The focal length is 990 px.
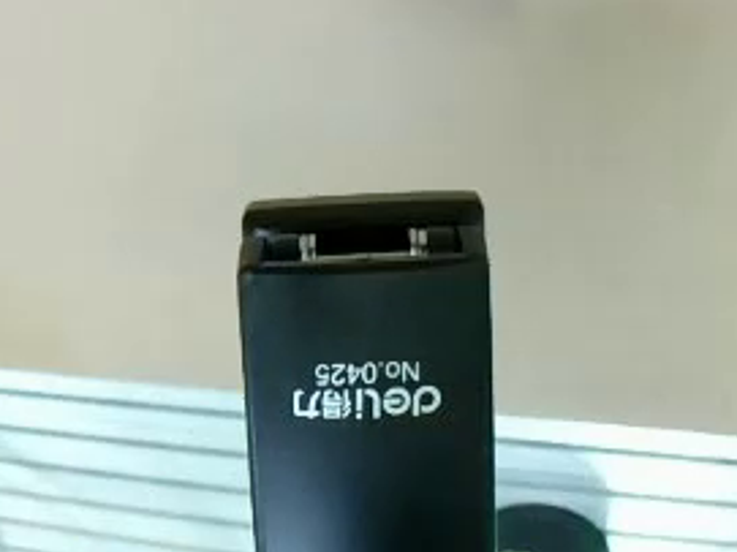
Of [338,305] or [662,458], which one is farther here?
[662,458]

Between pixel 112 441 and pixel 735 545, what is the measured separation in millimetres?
362

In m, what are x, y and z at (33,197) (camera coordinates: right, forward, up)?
(-0.105, 0.301, 0.026)

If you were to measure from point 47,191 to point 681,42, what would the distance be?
19.2cm

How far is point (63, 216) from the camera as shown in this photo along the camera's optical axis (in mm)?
304

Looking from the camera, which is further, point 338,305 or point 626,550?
point 626,550

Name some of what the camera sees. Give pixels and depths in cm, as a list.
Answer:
- small black stapler (373, 498): 10.5 cm

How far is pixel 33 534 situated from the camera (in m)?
0.636

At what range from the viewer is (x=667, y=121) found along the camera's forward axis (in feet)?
0.801

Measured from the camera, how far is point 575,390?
0.297 metres

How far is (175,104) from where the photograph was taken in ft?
0.896

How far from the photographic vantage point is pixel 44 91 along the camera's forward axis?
0.916 feet

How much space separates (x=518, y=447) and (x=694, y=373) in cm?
23.3

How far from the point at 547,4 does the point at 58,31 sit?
0.135 m

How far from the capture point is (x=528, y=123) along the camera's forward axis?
25.4 cm

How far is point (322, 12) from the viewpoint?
0.249 meters

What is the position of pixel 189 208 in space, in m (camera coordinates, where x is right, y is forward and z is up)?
(-0.053, 0.291, 0.021)

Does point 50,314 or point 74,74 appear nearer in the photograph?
point 74,74
